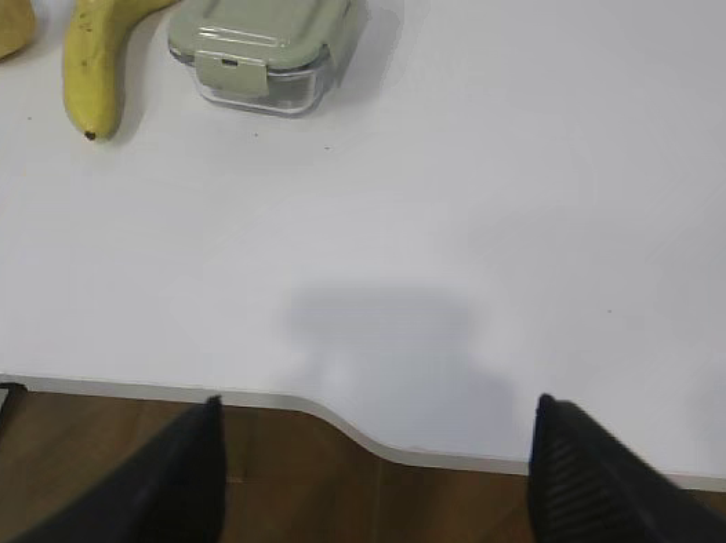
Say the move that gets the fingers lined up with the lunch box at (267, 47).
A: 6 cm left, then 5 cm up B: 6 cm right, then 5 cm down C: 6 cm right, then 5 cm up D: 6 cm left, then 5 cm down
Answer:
A
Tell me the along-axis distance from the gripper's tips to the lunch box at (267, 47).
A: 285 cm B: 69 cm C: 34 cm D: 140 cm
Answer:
C
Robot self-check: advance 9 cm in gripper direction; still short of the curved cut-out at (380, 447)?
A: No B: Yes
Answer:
B
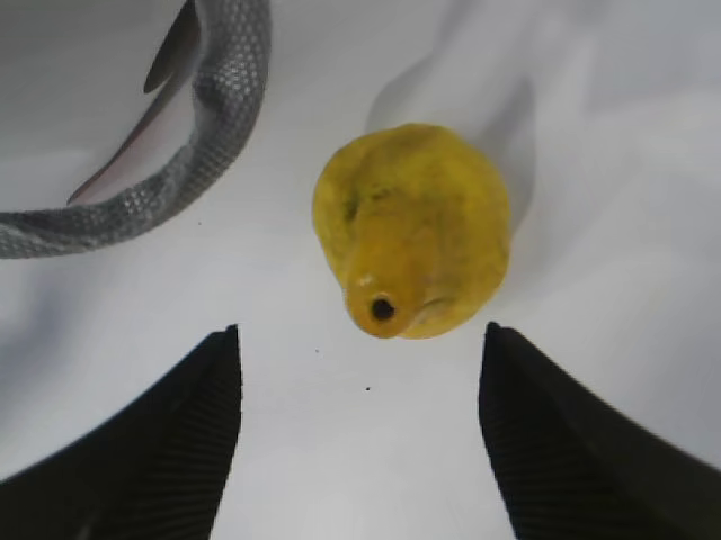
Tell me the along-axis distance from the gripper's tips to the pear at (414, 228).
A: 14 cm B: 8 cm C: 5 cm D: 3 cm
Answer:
C
